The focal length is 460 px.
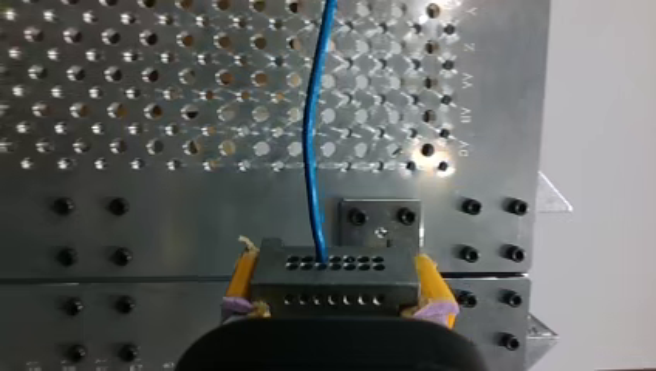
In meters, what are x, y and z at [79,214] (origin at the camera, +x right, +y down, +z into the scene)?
(-0.145, 0.009, 0.270)

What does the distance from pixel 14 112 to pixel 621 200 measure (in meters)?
0.382

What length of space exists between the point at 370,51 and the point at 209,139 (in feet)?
0.350

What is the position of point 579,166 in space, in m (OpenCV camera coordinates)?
(0.167, -0.022, 0.313)

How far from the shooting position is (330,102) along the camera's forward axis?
0.274 m

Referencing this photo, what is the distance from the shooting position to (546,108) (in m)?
0.303

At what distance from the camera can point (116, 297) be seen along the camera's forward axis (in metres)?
0.280

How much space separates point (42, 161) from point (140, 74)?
0.074m

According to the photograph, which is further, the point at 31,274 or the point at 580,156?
the point at 580,156

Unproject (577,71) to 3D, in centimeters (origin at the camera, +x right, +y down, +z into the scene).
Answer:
(16.0, -8.2, 30.1)

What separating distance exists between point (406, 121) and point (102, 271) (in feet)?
0.660

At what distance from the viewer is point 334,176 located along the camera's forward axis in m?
0.281

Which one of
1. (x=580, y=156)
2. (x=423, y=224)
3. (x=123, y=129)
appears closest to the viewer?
(x=123, y=129)

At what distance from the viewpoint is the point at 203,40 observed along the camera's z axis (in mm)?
262

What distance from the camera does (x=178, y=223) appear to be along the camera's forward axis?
277mm

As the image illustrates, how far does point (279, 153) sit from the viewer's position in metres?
0.276

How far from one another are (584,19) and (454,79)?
98 mm

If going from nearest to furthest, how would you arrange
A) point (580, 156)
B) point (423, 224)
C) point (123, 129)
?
1. point (123, 129)
2. point (423, 224)
3. point (580, 156)

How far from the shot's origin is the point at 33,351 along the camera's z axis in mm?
281

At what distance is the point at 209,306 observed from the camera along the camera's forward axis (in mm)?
286

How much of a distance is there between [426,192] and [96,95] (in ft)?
0.653

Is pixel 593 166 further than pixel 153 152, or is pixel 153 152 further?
pixel 593 166
